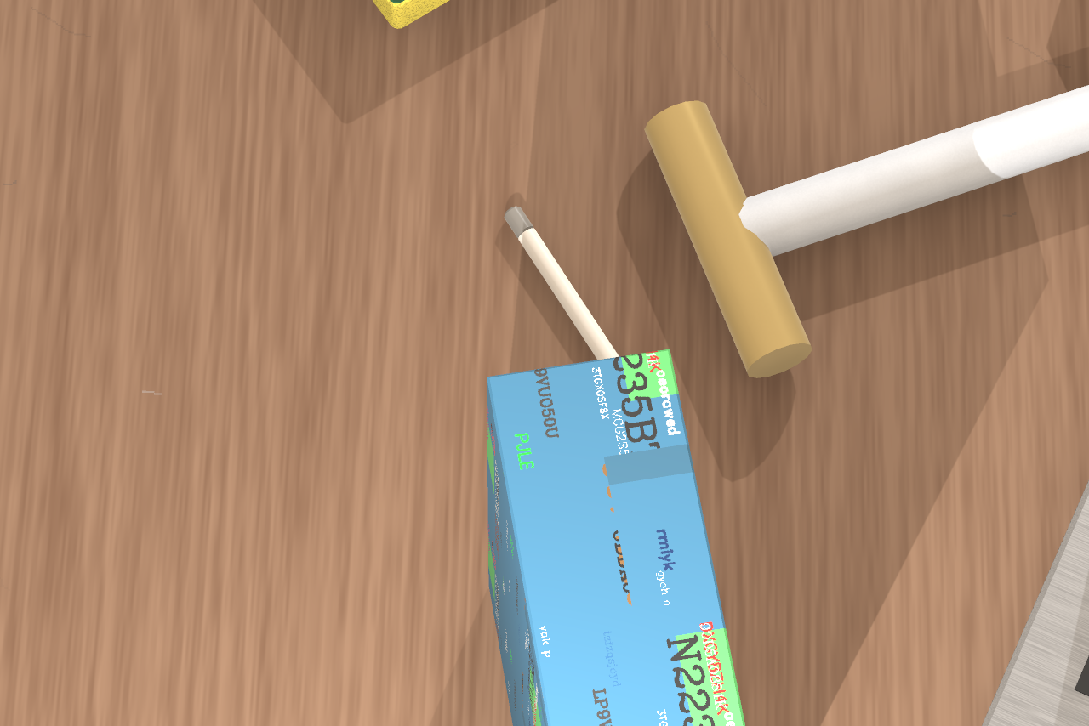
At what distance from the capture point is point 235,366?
1235mm

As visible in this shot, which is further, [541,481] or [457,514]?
[457,514]

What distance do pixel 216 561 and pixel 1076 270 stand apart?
1.161 ft

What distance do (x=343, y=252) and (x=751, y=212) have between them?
0.527ft

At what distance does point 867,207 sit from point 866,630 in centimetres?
16.7

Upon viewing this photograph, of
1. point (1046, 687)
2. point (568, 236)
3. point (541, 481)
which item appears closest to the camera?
point (541, 481)

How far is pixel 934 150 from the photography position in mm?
1247

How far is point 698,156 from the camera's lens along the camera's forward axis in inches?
48.95

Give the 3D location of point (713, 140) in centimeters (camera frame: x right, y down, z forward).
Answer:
(6.6, -8.7, 124.9)

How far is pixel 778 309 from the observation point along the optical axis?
4.001 ft

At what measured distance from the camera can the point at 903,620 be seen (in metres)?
1.199

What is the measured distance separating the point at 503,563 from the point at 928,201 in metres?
0.271

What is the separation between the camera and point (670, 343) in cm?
124.2

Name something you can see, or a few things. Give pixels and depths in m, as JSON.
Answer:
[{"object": "hammer", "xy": [832, 203], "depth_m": 1.238}]

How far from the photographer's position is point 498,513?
105.9 centimetres

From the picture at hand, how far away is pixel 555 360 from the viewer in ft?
4.062

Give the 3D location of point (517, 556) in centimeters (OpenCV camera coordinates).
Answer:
(-0.8, 6.0, 99.2)

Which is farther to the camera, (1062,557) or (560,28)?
(560,28)
